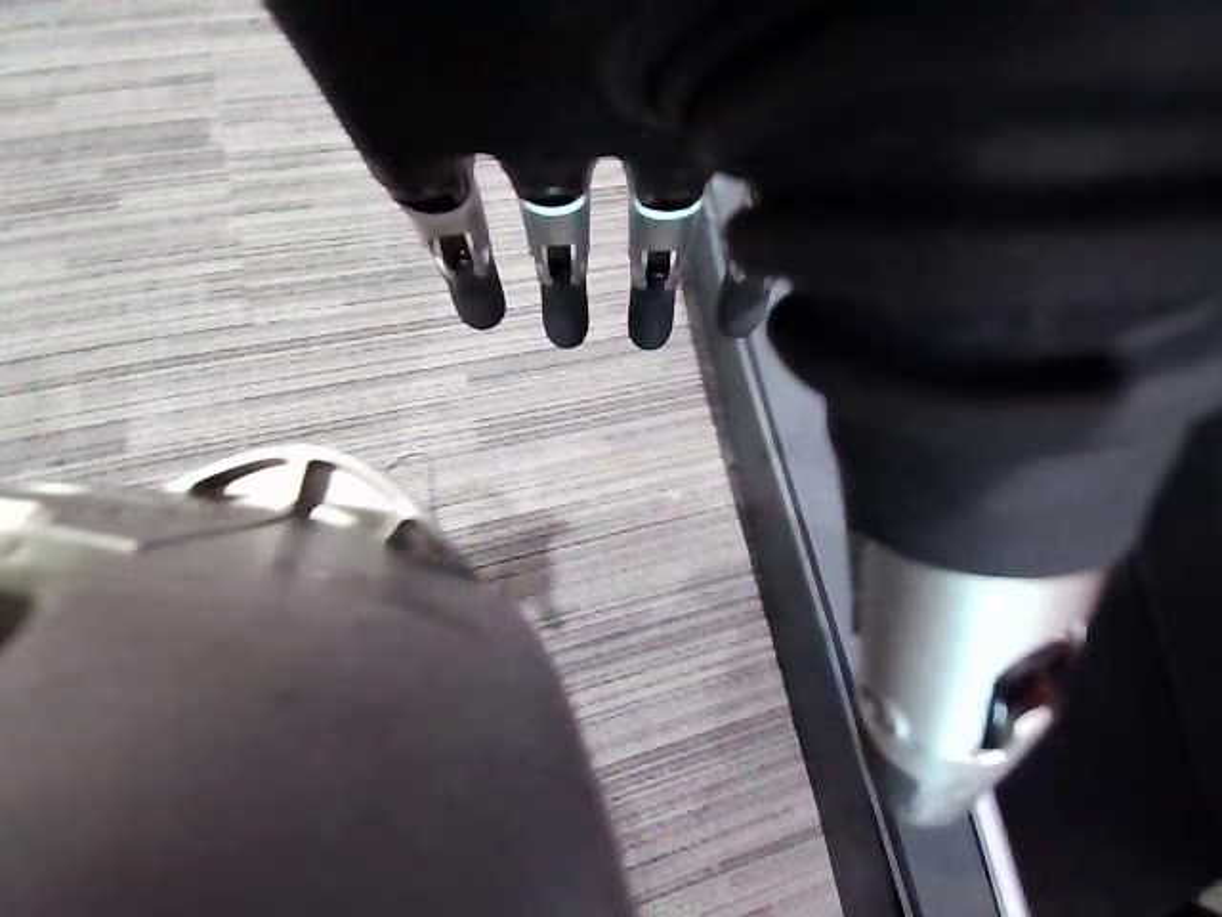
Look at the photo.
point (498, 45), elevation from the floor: 0.533 metres
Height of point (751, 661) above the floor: 0.000 metres
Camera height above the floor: 0.591 metres
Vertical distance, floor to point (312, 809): 0.470 metres
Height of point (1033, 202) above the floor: 0.554 metres
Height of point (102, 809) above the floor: 0.479 metres
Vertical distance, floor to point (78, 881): 0.487 metres
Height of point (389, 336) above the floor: 0.000 metres
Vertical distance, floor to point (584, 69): 0.534 metres
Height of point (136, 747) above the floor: 0.468 metres
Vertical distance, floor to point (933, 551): 0.527 metres
